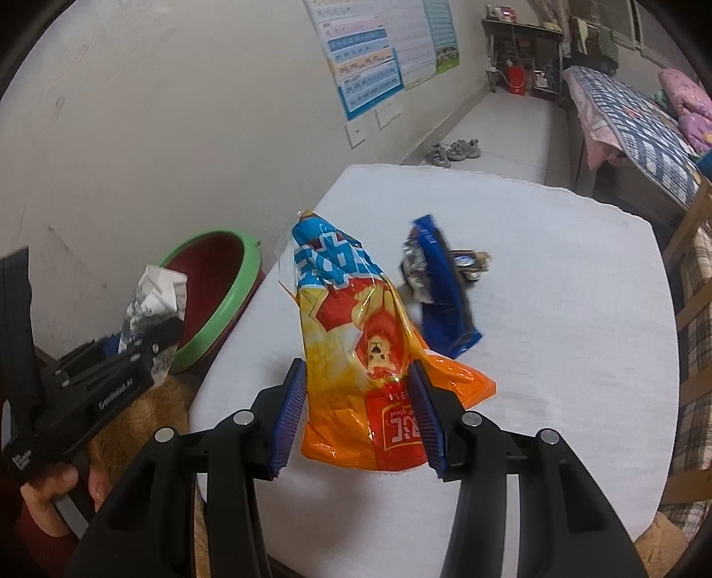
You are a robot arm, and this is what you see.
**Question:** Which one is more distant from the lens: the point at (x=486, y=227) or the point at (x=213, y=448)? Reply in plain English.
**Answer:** The point at (x=486, y=227) is the more distant one.

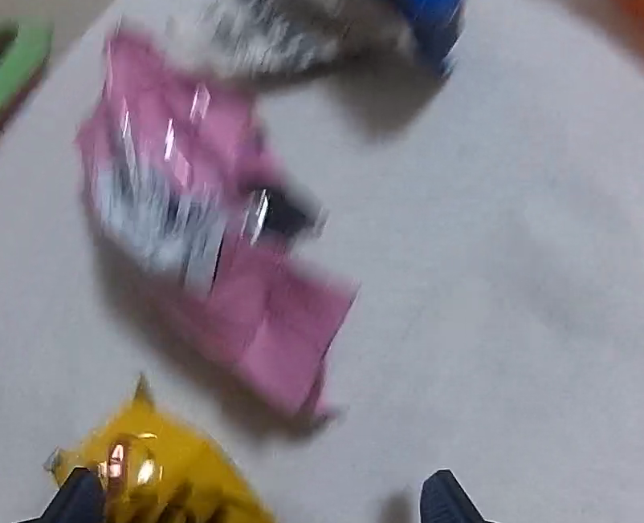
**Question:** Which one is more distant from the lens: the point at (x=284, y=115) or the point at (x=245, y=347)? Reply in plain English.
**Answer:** The point at (x=284, y=115) is the more distant one.

